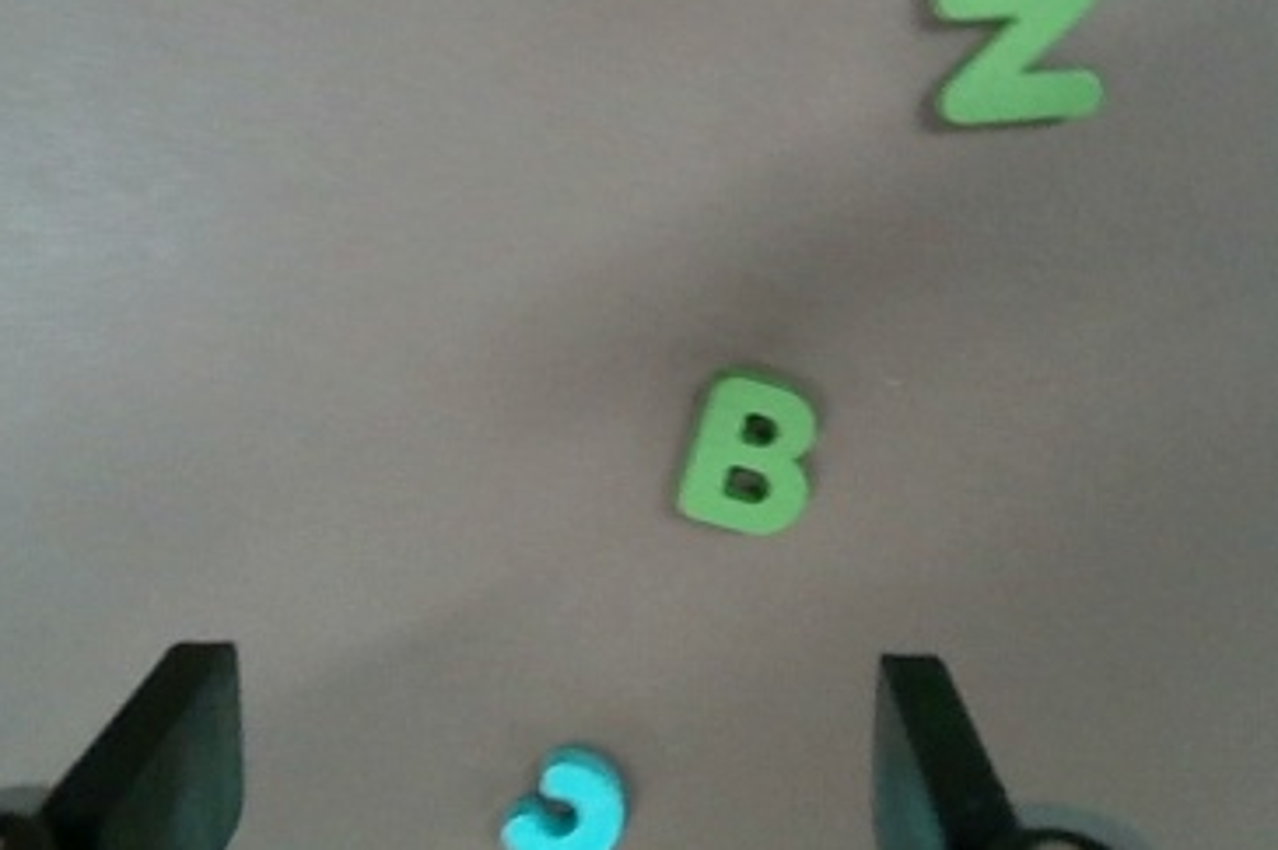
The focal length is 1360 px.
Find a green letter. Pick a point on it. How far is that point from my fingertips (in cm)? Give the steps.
Where the fingertips would meet: at (556, 741), depth ≈ 16.4 cm
Green letter: at (744, 484), depth ≈ 28.8 cm
Ahead = object depth - fingertip depth = 28.8 - 16.4 = 12.4 cm
Right of the fingertips ≈ 3.2 cm
Down from the fingertips ≈ -0.8 cm
Straight-line distance = sqrt(ahead^2 + right^2 + down^2) = sqrt(12.4^2 + 3.2^2 + (-0.8)^2) = 12.8 cm
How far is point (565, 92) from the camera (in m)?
0.272
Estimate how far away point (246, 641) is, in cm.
28.6
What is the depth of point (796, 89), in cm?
27.4
